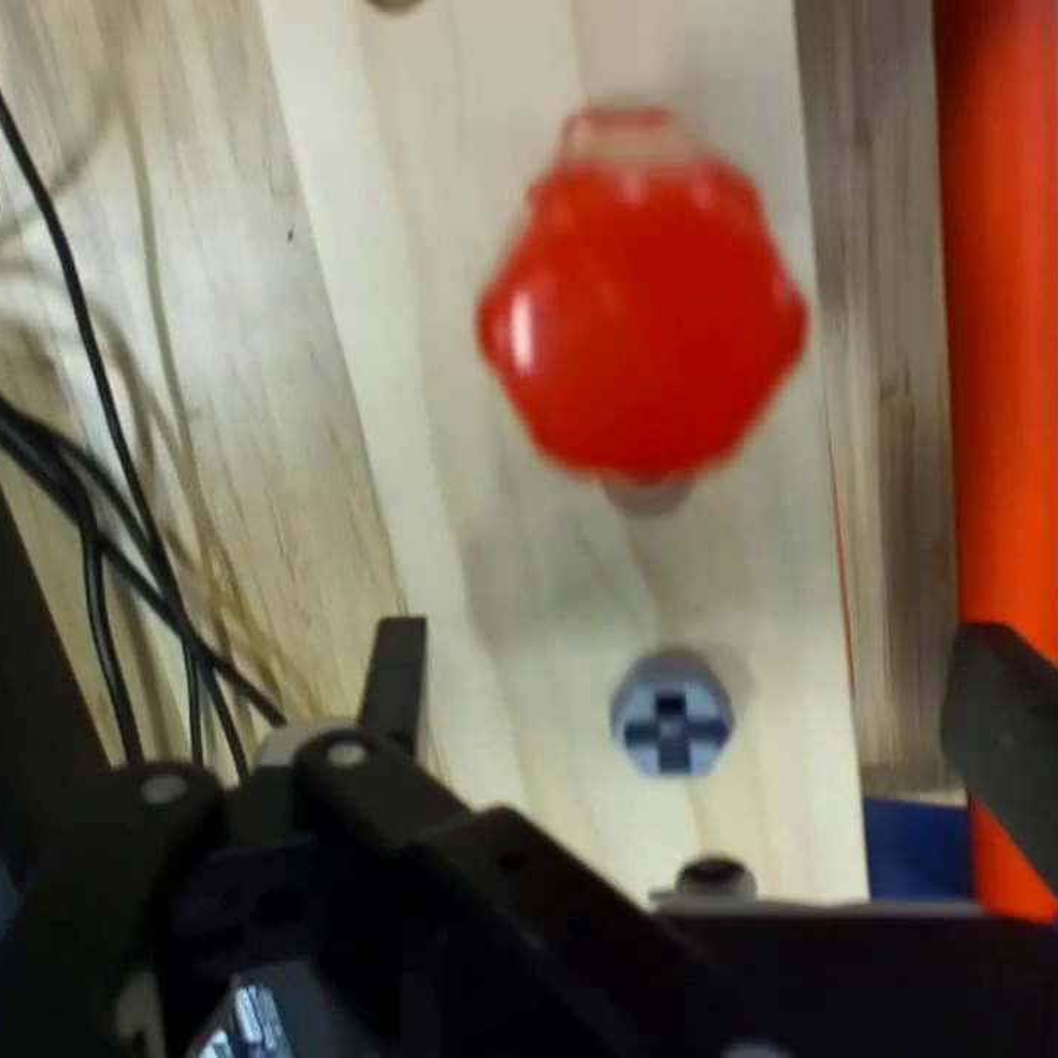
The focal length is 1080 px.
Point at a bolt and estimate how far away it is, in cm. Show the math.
Position in the image: (670, 717)
Edge pixels: (671, 650), (671, 778)
Span in the image = 778 − 650 = 128 px
True span ≈ 2.0 cm
Depth = focal length × true span / span in the image = 1080 × 2.0 / 128 = 16.9 cm
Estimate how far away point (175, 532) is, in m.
0.315
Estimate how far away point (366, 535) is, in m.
0.308
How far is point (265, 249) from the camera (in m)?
0.279
